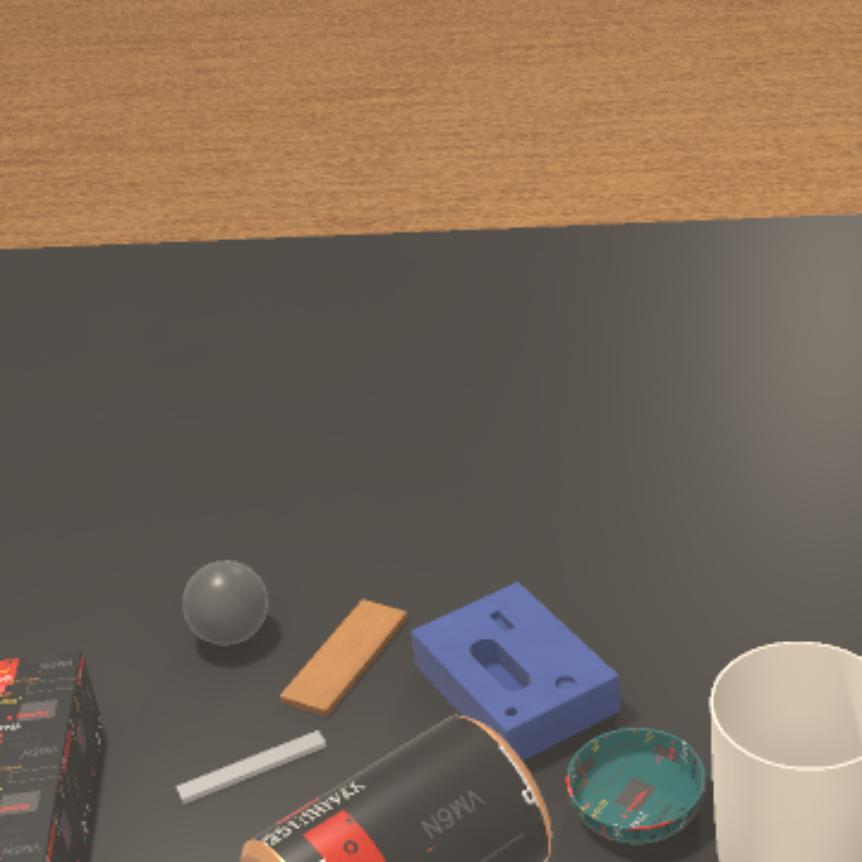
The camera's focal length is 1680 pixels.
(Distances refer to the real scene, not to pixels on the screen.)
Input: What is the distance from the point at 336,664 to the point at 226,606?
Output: 6.2 centimeters
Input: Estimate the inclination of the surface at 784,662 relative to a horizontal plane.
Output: 89 deg
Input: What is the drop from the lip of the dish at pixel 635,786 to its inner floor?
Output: 1.2 centimeters
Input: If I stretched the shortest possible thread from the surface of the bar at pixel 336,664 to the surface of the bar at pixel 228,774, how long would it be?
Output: 1.2 centimeters
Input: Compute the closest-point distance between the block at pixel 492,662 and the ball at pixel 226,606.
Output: 8.0 centimeters
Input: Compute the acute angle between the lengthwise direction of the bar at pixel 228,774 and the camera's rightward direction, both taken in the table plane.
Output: 25 deg
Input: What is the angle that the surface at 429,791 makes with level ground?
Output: 16 deg
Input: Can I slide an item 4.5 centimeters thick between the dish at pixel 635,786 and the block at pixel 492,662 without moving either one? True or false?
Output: False
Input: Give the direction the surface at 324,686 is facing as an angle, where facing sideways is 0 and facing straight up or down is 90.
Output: 89 deg
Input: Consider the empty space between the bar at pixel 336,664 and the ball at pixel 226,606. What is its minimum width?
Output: 3.3 centimeters
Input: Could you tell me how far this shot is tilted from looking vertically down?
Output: 57 deg
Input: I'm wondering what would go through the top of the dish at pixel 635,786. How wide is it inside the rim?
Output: 5.9 centimeters
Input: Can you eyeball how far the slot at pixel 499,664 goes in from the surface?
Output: 1.4 centimeters
